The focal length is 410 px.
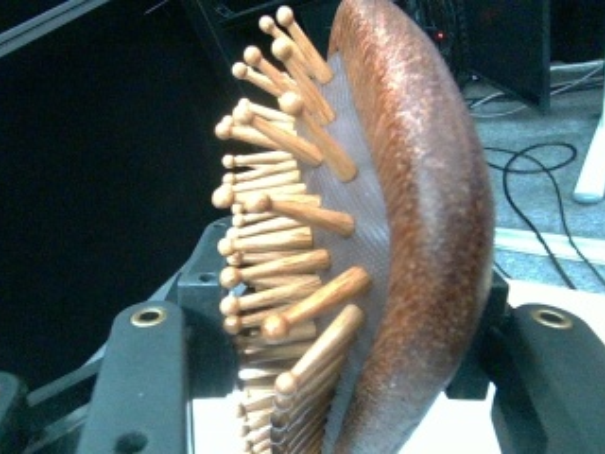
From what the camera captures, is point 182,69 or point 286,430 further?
point 182,69

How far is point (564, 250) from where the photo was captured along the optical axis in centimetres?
111.9

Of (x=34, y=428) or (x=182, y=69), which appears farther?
(x=182, y=69)

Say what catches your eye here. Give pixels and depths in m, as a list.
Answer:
- brush [413,235]: 0.054 m

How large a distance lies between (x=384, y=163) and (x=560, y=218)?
53.13 inches

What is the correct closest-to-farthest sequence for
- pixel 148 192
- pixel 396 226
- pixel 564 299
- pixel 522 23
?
pixel 396 226, pixel 564 299, pixel 148 192, pixel 522 23

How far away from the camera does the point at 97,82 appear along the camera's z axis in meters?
1.048

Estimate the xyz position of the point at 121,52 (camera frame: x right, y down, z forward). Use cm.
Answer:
(-49.2, -47.7, 108.9)

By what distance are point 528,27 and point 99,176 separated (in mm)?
1426

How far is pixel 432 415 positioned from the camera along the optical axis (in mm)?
321

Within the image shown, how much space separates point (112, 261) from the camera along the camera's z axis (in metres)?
1.162

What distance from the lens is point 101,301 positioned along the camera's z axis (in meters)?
1.151

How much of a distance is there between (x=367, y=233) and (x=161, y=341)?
0.041 m

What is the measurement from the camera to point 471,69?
1.777 metres

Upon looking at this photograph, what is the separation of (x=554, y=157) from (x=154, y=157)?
1288 mm

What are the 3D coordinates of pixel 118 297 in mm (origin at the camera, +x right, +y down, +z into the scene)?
(-550, 211, 1193)

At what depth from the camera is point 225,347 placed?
0.272 feet

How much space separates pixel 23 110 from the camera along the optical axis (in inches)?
36.14
